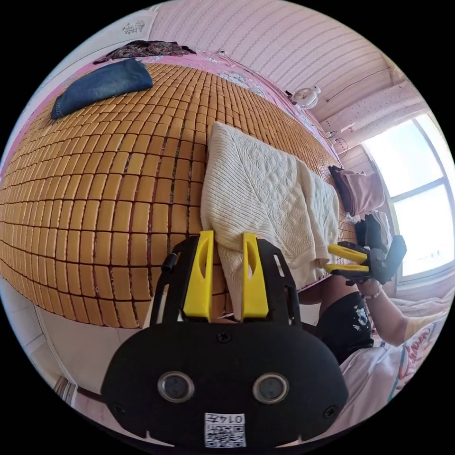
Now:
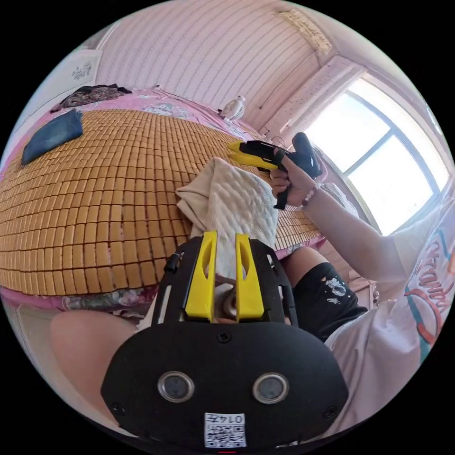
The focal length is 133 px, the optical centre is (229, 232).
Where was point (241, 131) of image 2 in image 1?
[310, 123]
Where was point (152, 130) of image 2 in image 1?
[239, 103]
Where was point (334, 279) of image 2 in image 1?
[362, 309]
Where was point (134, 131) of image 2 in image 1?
[220, 100]
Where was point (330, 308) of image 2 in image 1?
[352, 333]
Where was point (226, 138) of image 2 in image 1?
[302, 131]
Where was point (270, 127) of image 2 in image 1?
[332, 122]
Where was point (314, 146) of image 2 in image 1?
[372, 160]
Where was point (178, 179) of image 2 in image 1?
hidden
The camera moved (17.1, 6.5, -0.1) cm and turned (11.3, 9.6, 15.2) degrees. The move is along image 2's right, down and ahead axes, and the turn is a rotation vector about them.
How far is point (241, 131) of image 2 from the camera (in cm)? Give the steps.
In image 1: (310, 123)
Lens distortion: too large to triangulate
Depth by eye ≈ 100.4 cm
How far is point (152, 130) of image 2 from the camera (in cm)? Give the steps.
In image 1: (239, 103)
Lens distortion: too large to triangulate
Depth by eye ≈ 36.8 cm
